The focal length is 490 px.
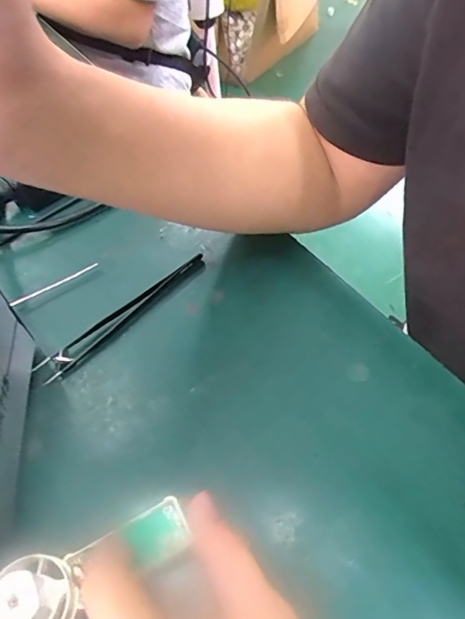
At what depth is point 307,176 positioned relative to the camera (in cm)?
31.8

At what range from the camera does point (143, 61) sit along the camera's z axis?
78.5cm

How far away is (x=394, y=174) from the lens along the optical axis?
343mm

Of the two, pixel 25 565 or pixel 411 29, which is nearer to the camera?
pixel 25 565

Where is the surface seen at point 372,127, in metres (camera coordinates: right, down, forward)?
(0.086, -0.112, 0.298)

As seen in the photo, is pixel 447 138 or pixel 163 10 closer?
pixel 447 138

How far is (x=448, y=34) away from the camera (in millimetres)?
239

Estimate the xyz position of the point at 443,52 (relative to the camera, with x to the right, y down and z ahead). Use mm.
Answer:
(107, -130, 246)

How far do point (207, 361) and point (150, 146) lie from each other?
0.134 m

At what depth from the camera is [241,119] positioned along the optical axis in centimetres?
29.0

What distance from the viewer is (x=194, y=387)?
0.957 ft

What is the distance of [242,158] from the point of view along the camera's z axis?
0.924 feet

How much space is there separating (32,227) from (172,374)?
18.1 centimetres

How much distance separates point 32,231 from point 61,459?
0.190m

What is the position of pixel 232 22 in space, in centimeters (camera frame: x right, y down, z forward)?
(-0.1, -104.5, 177.4)

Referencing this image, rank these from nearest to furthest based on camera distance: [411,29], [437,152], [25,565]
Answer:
1. [25,565]
2. [411,29]
3. [437,152]

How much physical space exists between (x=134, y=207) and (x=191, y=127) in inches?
2.04

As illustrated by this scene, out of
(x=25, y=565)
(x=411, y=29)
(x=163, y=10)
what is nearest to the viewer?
(x=25, y=565)

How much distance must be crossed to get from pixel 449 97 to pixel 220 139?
0.123m

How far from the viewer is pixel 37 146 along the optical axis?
20.0 cm

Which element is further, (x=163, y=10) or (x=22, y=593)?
(x=163, y=10)

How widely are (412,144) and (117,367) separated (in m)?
0.226

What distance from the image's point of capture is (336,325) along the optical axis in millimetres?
305
